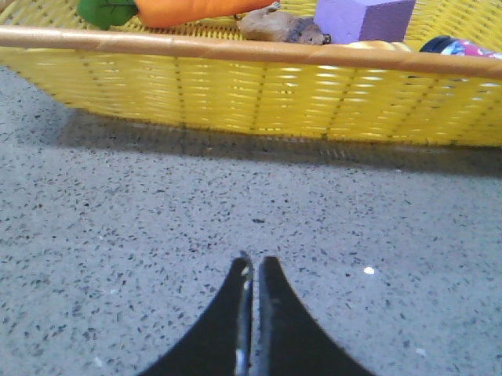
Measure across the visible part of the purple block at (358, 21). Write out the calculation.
Physical size ~ 8.2 cm
Opposite edges: (315, 21), (409, 21)
Size in pixels = 409 - 315 = 94 px
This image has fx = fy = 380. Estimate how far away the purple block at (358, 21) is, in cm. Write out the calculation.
Depth = focal length * physical size / size in pixels = 380 * 8.2 / 94 = 33.1 cm
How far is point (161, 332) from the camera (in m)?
0.14
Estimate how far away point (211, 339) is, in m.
0.07
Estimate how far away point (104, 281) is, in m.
0.15
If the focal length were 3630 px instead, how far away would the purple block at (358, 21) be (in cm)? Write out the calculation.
Depth = focal length * physical size / size in pixels = 3630 * 8.2 / 94 = 316.7 cm
